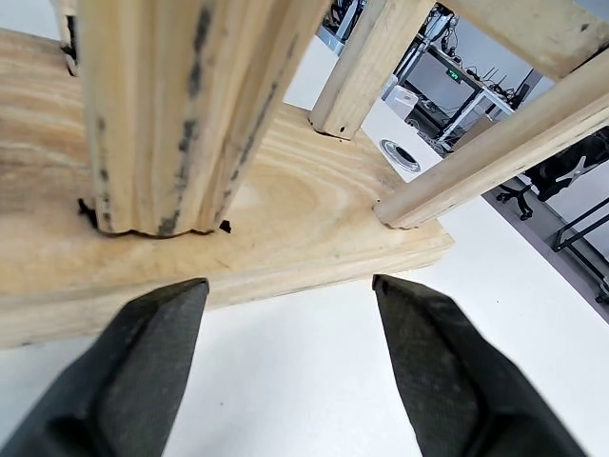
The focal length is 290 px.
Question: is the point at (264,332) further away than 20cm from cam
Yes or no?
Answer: No.

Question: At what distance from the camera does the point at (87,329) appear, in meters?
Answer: 0.100

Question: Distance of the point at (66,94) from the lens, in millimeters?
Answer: 131

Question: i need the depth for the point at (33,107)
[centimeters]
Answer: 11.8

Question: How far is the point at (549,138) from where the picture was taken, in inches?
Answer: 4.9

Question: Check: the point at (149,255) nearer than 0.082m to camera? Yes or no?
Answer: No.

